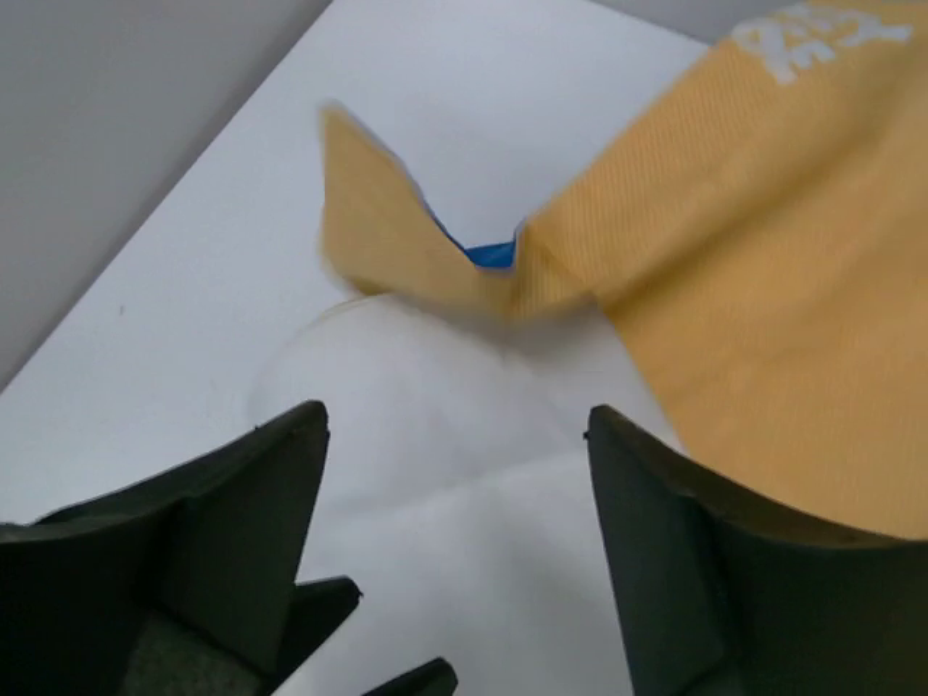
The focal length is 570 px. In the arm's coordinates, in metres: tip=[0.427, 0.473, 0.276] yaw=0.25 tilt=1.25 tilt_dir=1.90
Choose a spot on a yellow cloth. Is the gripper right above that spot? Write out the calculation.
Yellow cloth: pixel (735, 245)
Going straight down, the gripper lands at: (557, 503)
Error right in the image: about 0.118 m
Error up in the image: about 0.140 m
Image right, in the arm's axes = (cos(yaw), sin(yaw)) = (cos(0.25), sin(0.25)) = (0.969, 0.247)
Image up, in the arm's axes = (-sin(yaw), cos(yaw)) = (-0.247, 0.969)
Move = error right * image right + error up * image up = 0.118 * (0.969, 0.247) + 0.140 * (-0.247, 0.969) = (0.080, 0.165) m
Target = tip + move = (0.427, 0.473) + (0.080, 0.165) = (0.507, 0.638) m
Length of the move = sqrt(0.080^2 + 0.165^2) = 0.183 m
Lined up (within 0.02 m)? 0.183 >= 0.02, so no
